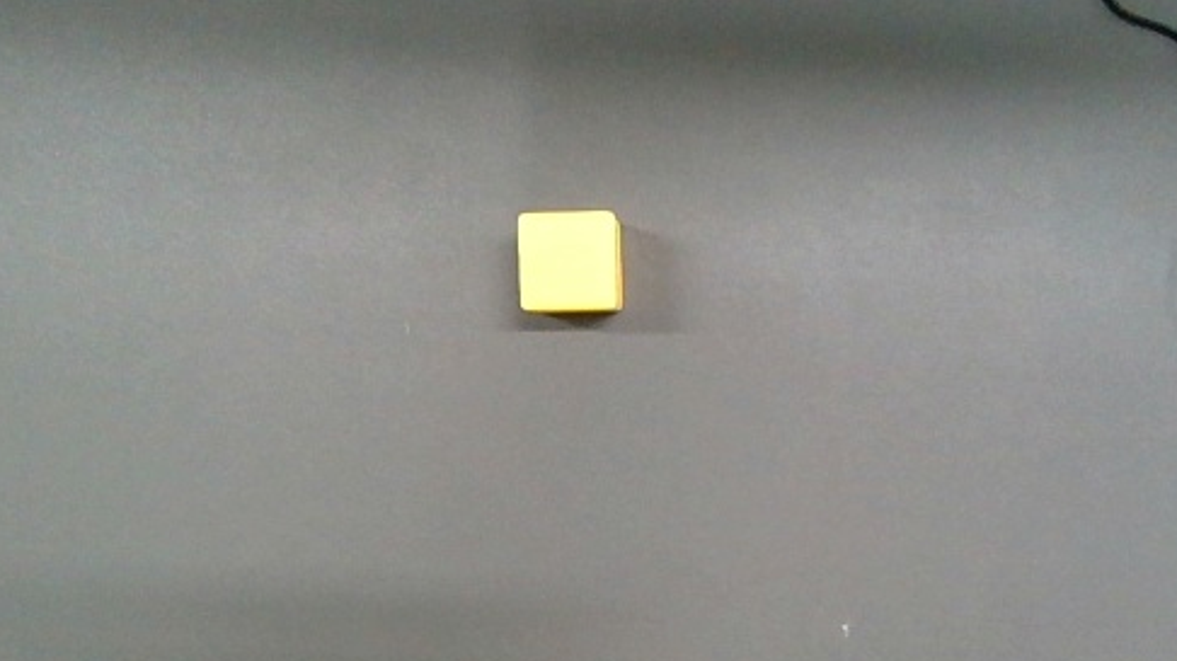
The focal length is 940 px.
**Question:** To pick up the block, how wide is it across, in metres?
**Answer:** 0.052

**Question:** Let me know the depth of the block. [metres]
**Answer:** 0.481

